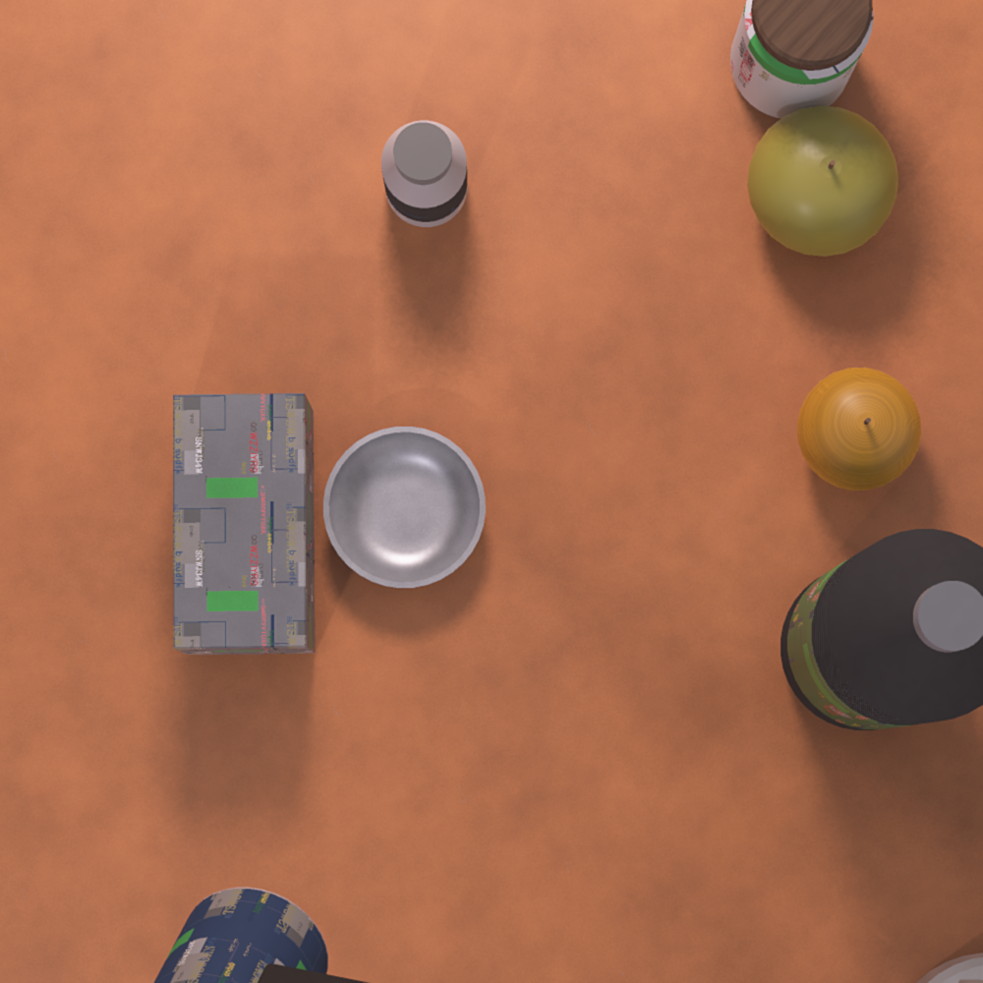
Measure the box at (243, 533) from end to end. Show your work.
Physical span ≈ 13.2 cm
Edge pixels: (243, 394), (243, 653)
Span in the image = 653 - 394 = 259 px
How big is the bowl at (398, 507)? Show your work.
Physical span ≈ 8.5 cm
Edge pixels: (323, 507), (485, 507)
Span in the image = 485 - 323 = 162 px
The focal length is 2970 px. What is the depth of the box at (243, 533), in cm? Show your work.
Depth = focal length * physical span / span in the image = 2970 * 13.2 / 259 = 151.4 cm
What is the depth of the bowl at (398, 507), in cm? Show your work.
Depth = focal length * physical span / span in the image = 2970 * 8.5 / 162 = 155.8 cm
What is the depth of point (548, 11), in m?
1.614
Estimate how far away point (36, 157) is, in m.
1.606
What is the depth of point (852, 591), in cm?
133.8
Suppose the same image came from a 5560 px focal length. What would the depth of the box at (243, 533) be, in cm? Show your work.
Depth = focal length * physical span / span in the image = 5560 * 13.2 / 259 = 283.4 cm
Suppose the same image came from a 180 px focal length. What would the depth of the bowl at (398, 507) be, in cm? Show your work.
Depth = focal length * physical span / span in the image = 180 * 8.5 / 162 = 9.4 cm
